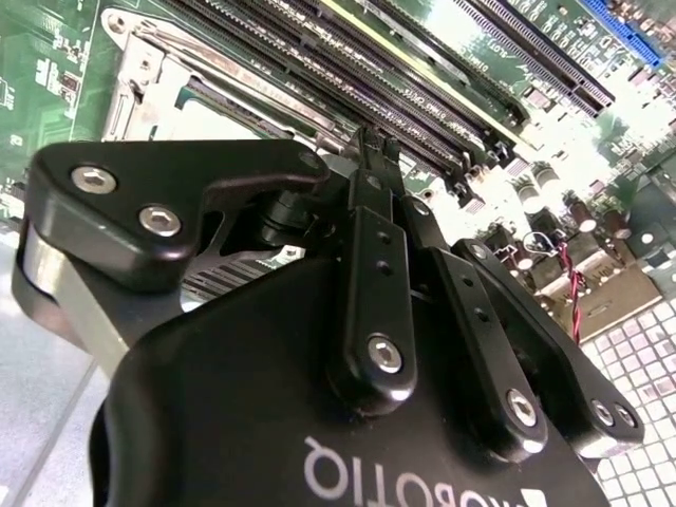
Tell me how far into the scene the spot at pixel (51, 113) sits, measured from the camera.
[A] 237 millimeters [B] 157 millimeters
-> B
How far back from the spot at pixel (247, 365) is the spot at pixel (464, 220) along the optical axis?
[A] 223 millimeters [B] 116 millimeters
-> B
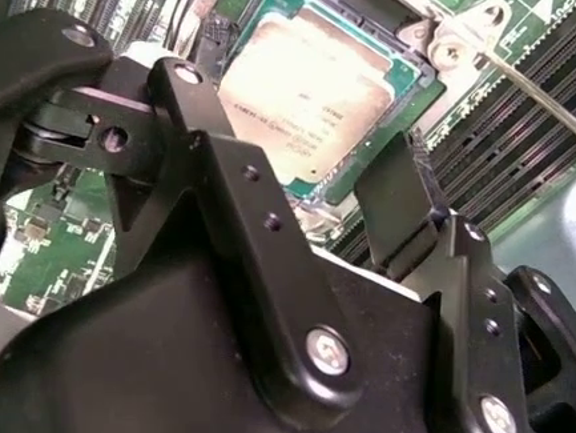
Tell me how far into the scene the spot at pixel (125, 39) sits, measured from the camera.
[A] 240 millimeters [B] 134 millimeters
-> B
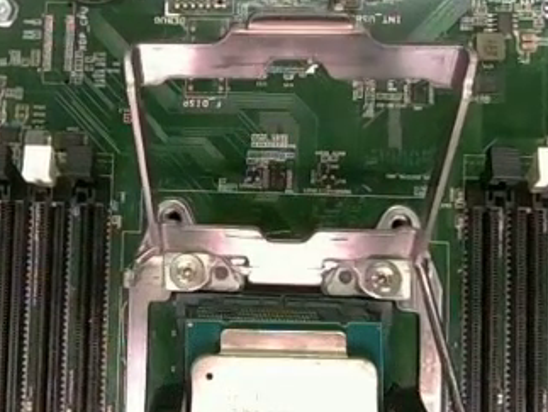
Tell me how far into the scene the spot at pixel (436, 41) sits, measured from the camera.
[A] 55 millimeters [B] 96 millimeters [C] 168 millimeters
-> C
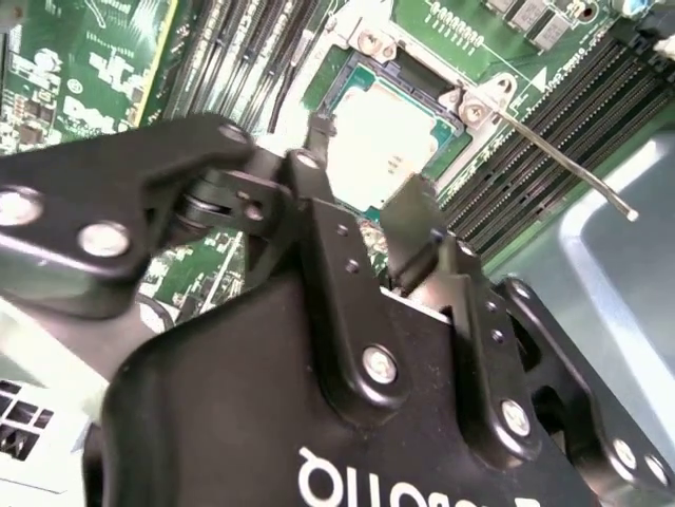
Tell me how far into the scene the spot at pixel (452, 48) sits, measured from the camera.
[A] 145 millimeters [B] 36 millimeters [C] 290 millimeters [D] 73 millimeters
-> A
